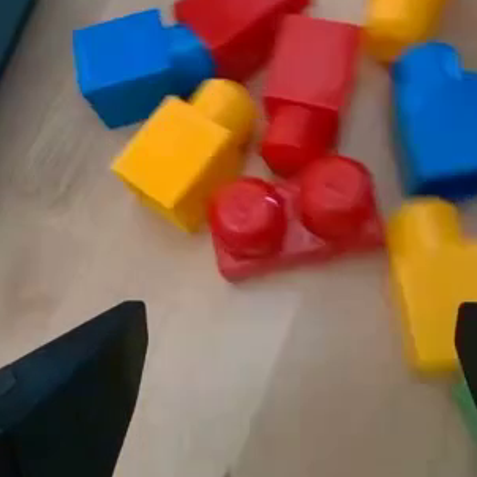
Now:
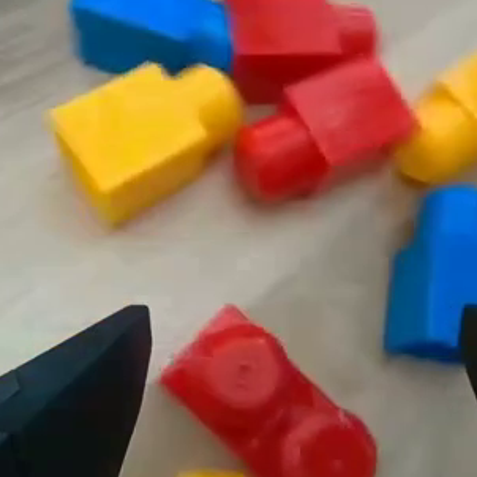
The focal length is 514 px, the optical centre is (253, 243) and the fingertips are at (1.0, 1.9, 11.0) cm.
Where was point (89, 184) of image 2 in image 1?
[160, 207]
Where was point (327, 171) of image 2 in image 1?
[337, 116]
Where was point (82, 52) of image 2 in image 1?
[108, 121]
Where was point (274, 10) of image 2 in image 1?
[218, 0]
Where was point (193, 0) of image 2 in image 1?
[158, 34]
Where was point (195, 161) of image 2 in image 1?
[233, 155]
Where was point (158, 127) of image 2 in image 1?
[192, 139]
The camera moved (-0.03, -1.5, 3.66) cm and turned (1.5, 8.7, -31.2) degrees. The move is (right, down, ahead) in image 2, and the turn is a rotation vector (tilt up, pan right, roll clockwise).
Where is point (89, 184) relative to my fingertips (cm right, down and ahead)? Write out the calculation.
In image 1: (160, 207)
Lens distortion: small
With the camera's turn undone = (160, 207) rotated by (-1.5, -8.7, 31.2) degrees = (111, 153)
Disparity in y = 153 - 184 = -31 px
Pixels from centre = 153 - 243 = -90 px
Depth = (focal length * move down - pixels from centre * move ahead) / disparity = (514 * (-1.5) - (-90) * 3.66) / (-31) = (-771 - (-329.4)) / (-31) = -441.6 / (-31) = 14.2 cm
Right of the camera = (x - centre x) * depth / focal length = (89 - 253) * 14.2 / 514 = -4.5 cm
Down from the camera = (y - centre y) * depth / focal length = (184 - 243) * 14.2 / 514 = -1.6 cm
From the fingertips = (right, down, depth) - fingertips = (-4.5, -1.6, 14.2) - (1.0, 1.9, 11.0) = (-5.5, -3.5, 3.2) cm
If I closed now, would that point be between the fingertips? no
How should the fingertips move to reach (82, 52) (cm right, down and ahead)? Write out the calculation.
In image 1: (108, 121)
Lens distortion: small
With the camera's turn undone = (108, 121) rotated by (-1.5, -8.7, 31.2) degrees = (111, 49)
Disparity in x = 111 - 82 = 29 px
Pixels from centre = 111 - 253 = -142 px
Depth = (focal length * move right - pixels from centre * move ahead) / disparity = (514 * (-0.03) - (-142) * 3.66) / 29 = (-15.42 - (-519.72)) / 29 = 504.3 / 29 = 17.4 cm
Right of the camera = (x - centre x) * depth / focal length = (82 - 253) * 17.4 / 514 = -5.8 cm
Down from the camera = (y - centre y) * depth / focal length = (52 - 243) * 17.4 / 514 = -6.5 cm
From the fingertips = (right, down, depth) - fingertips = (-5.8, -6.5, 17.4) - (1.0, 1.9, 11.0) = (-6.8, -8.4, 6.4) cm
If I closed now, would that point be between the fingertips? no
